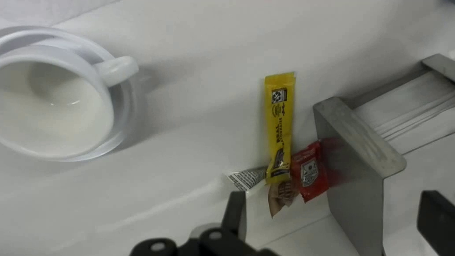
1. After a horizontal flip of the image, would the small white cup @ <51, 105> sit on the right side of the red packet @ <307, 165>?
Yes.
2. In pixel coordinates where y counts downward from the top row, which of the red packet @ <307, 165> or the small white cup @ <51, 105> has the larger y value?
The red packet.
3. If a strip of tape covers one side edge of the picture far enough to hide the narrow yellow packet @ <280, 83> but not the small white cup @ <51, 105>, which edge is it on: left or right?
Right.
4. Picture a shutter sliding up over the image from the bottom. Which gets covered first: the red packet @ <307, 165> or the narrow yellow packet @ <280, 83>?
The red packet.
